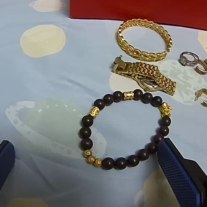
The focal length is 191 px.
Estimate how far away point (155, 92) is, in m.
0.148
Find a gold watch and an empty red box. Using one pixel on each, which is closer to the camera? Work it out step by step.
Gold watch: pixel (144, 75), depth ≈ 14.6 cm
Empty red box: pixel (147, 1), depth ≈ 17.5 cm
Comparison: 14.6 < 17.5
Closer to the camera: gold watch
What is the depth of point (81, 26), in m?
0.189
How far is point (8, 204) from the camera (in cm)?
9.6
